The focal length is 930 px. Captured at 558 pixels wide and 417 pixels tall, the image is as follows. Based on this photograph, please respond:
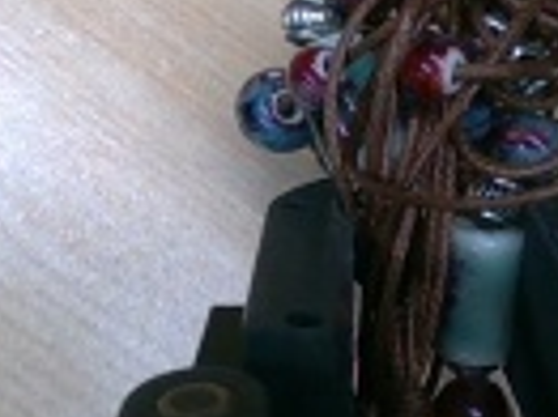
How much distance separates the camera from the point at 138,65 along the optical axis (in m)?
0.129

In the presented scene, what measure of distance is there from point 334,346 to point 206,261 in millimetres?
57

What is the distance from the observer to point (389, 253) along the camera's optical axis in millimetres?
93

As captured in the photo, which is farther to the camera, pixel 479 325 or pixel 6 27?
pixel 6 27

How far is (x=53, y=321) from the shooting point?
133 mm

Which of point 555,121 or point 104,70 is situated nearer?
point 555,121

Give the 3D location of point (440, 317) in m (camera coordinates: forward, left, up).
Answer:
(0.096, -0.017, -0.011)

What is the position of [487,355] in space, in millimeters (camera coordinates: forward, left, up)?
(96, -22, -16)

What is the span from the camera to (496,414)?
9.5 centimetres

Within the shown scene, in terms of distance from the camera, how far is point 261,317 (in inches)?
3.05

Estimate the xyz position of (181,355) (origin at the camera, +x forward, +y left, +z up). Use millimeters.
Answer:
(131, 13, -21)

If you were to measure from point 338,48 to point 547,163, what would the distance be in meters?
0.024

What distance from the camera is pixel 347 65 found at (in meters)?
0.094

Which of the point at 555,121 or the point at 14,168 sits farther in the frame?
the point at 14,168

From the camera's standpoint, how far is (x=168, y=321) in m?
0.131

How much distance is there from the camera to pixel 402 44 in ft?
0.300

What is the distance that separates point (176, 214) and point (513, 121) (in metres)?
0.053

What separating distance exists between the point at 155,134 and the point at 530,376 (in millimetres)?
63

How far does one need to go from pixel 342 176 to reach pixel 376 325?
1.6cm

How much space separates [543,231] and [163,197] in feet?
0.191

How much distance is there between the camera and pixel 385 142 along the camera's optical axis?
0.092 meters
